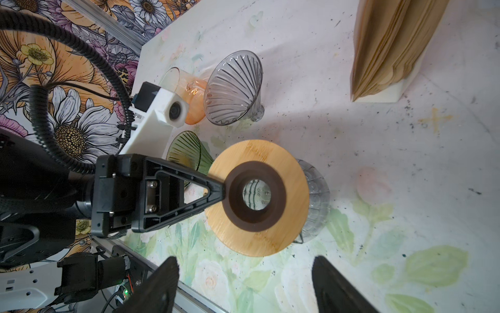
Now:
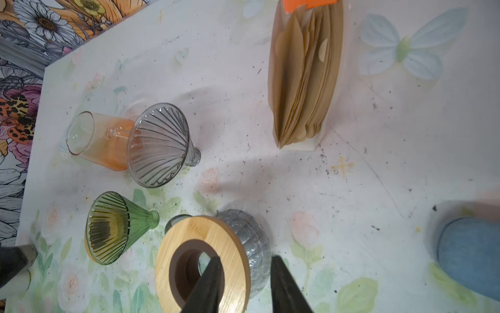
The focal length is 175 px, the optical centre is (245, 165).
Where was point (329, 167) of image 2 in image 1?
[415, 120]
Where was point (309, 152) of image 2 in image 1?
[390, 104]
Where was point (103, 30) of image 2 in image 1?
[187, 9]
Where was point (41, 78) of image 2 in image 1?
[138, 56]
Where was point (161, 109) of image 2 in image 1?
[237, 58]
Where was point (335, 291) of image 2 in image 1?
[404, 255]
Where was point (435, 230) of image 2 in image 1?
out of view
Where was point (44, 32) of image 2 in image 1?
[145, 15]
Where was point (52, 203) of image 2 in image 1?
hidden
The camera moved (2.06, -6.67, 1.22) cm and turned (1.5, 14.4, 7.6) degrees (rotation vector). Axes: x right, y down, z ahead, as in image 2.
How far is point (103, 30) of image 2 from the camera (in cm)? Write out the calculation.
Match in image 1: (187, 9)
Lens distortion: small, but non-square pixels can throw off triangulation
Estimated depth ≈ 53.5 cm
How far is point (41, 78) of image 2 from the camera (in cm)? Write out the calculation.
Match in image 1: (138, 56)
Lens distortion: small, but non-square pixels can throw off triangulation
Estimated depth ≈ 63.3 cm
